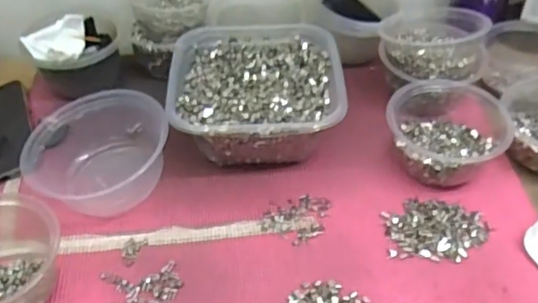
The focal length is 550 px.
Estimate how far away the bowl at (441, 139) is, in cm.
56.0
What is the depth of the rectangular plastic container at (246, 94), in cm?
59.5
